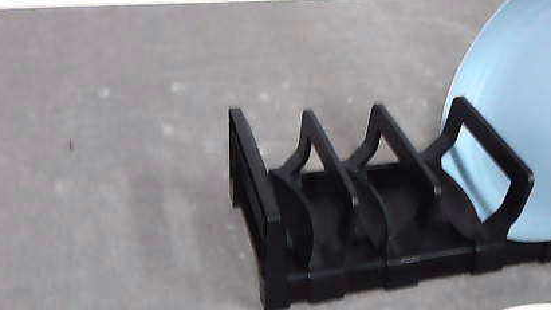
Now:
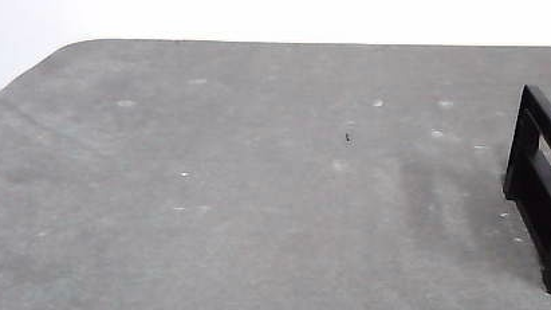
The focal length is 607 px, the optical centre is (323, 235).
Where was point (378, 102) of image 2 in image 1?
[104, 92]
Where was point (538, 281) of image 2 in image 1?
[256, 300]
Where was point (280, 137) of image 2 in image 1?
out of view
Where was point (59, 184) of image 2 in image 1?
out of view
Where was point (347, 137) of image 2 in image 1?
[70, 145]
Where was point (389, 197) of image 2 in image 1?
[116, 223]
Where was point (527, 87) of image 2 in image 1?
[230, 109]
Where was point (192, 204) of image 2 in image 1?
out of view
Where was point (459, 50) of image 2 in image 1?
[192, 10]
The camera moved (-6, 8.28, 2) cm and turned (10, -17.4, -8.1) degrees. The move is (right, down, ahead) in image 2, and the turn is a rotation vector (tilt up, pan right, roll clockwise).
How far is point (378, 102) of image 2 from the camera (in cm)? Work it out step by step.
Same point in image 1: (104, 92)
Lens distortion: small
With the camera's turn undone = (104, 92) rotated by (-10, 17.4, 8.1) degrees = (313, 191)
Shift in y = 191 - 102 = 89 px
Pixels from centre = 191 - 235 = -44 px
Depth = (focal length × move down - pixels from centre × move ahead) / shift = (607 × 8.28 - (-44) × 2) / 89 = (5025.96 - (-88)) / 89 = 5113.96 / 89 = 57.5 cm
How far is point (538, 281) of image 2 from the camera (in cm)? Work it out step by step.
Same point in image 1: (256, 300)
Lens distortion: small
With the camera's turn undone = (256, 300) rotated by (-10, 17.4, 8.1) degrees = (426, 415)
Shift in y = 415 - 281 = 134 px
Pixels from centre = 415 - 235 = 180 px
Depth = (focal length × move down - pixels from centre × move ahead) / shift = (607 × 8.28 - 180 × 2) / 134 = (5025.96 - 360) / 134 = 4665.96 / 134 = 34.8 cm
